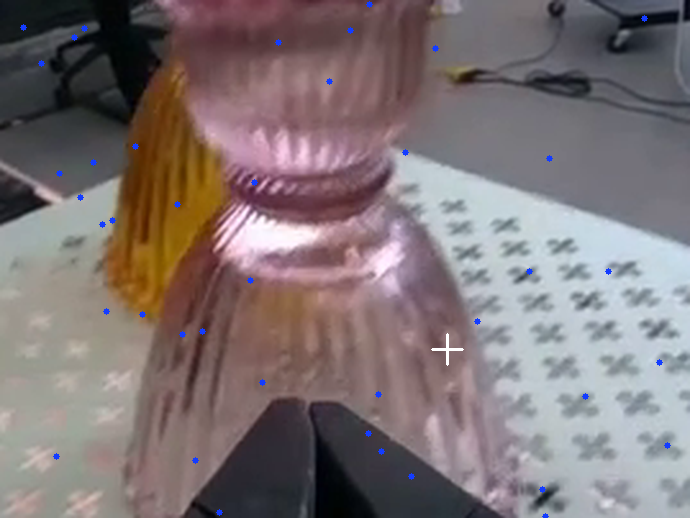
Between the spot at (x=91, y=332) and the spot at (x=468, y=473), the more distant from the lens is the spot at (x=91, y=332).
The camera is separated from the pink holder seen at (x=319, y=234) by 0.120 meters.
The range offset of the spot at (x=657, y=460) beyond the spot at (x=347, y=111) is 0.038 meters.
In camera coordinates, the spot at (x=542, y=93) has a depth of 2.970 meters.
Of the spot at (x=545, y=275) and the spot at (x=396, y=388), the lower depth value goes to the spot at (x=396, y=388).
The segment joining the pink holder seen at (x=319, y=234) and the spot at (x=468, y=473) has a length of 0.045 meters.
